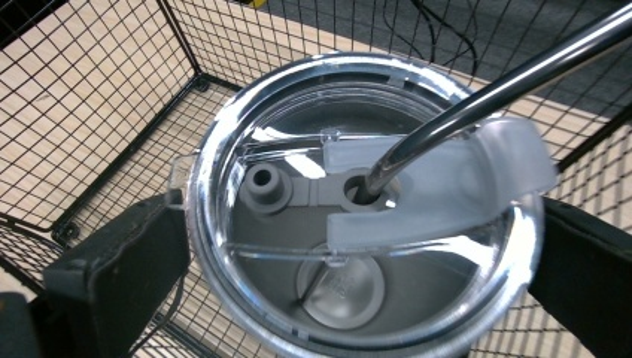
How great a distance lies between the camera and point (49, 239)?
265 mm

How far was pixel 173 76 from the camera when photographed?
0.350m

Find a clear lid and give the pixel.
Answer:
[358, 208]

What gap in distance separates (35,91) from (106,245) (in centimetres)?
41.1

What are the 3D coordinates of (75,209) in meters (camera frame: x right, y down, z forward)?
(-0.209, 0.027, 0.280)

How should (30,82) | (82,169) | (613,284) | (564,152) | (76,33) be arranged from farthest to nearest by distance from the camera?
(76,33) > (30,82) > (82,169) > (564,152) > (613,284)

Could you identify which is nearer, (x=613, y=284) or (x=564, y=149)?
(x=613, y=284)

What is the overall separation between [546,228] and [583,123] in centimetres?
28.8

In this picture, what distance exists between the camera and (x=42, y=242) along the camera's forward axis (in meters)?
0.260

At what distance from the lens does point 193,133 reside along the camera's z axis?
12.13 inches

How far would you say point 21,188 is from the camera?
0.295 meters

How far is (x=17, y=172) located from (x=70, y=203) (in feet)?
0.238

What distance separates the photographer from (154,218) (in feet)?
0.242

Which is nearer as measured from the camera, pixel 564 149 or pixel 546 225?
pixel 546 225

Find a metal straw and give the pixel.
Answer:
(492, 90)

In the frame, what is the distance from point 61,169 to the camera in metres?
0.296

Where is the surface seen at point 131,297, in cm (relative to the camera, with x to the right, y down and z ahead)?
(-3.7, 2.4, 6.5)

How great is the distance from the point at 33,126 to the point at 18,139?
0.018m

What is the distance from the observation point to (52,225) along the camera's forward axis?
27.2 centimetres
